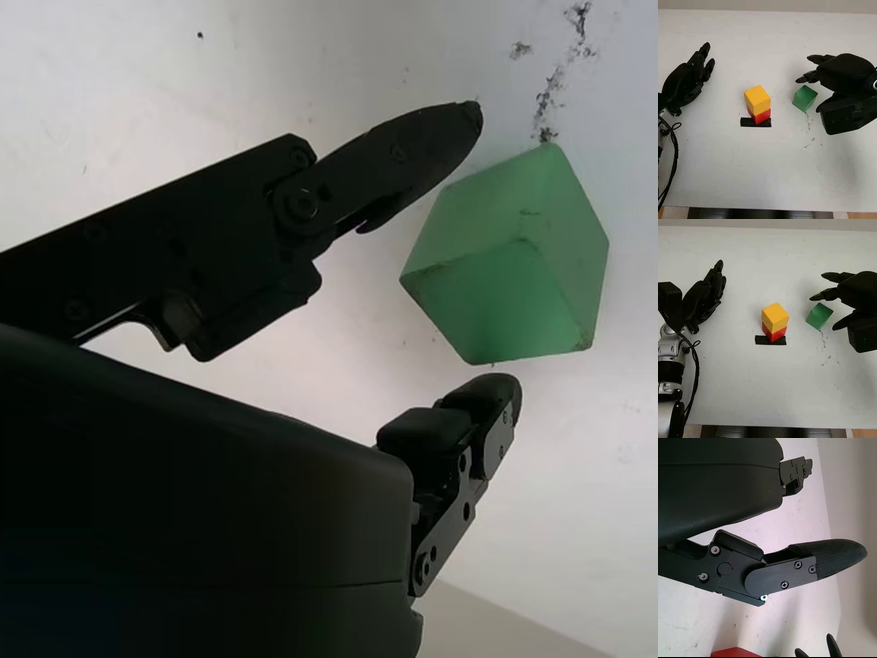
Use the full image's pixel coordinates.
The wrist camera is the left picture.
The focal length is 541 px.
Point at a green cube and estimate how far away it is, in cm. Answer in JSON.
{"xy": [508, 260], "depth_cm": 15.3}
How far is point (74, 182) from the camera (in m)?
0.29
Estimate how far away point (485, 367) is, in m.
0.28
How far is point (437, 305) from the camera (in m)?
0.18
